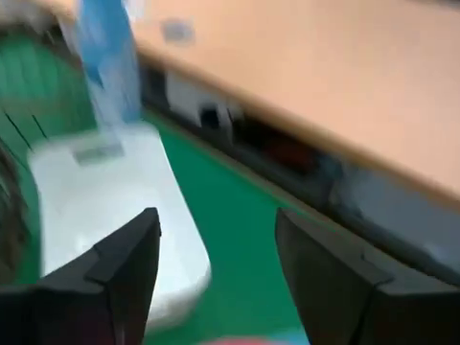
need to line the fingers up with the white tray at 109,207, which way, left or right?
Left.

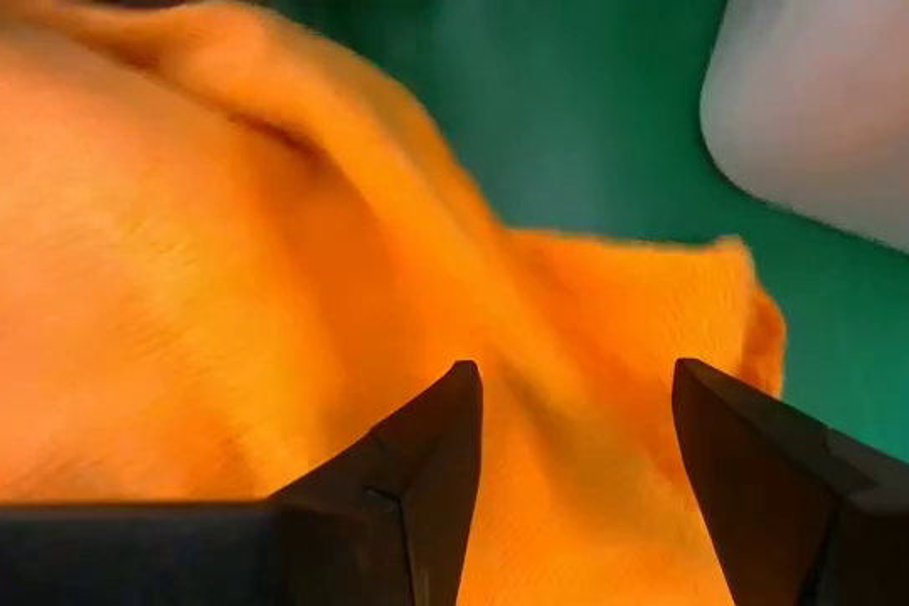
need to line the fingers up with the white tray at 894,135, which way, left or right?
Right.

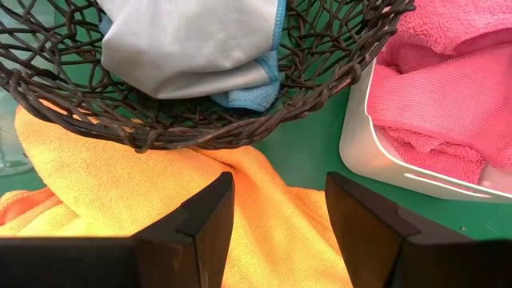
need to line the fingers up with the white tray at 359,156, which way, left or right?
Right.

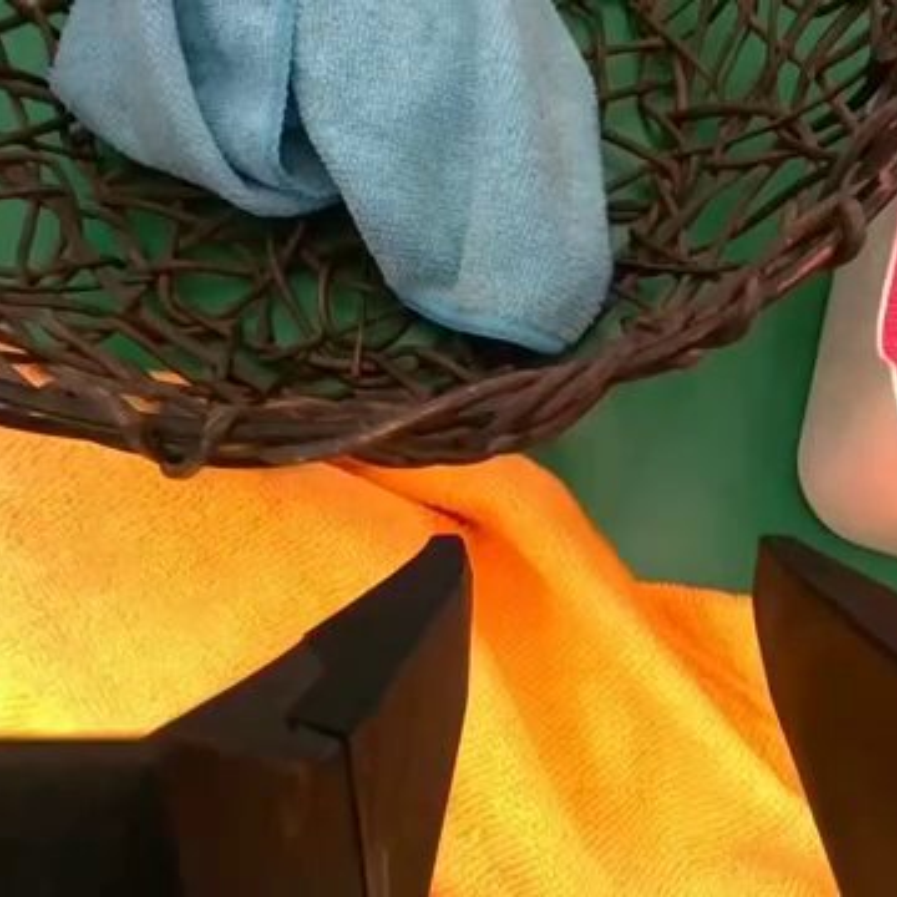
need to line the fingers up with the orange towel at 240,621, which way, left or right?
Left.

